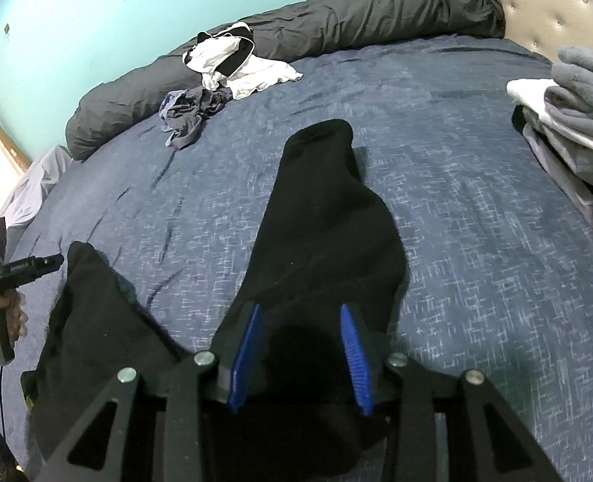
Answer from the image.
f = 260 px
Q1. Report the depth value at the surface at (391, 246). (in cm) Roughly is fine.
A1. Somewhere near 21 cm.

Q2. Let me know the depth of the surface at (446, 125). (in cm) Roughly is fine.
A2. I'd say 30 cm.

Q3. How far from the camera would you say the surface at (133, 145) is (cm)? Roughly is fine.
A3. Depth: 65 cm.

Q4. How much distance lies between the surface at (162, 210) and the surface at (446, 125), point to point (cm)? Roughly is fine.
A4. approx 44 cm

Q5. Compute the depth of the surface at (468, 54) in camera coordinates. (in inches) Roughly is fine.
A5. Approximately 17 in.

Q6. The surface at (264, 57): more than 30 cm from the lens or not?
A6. yes

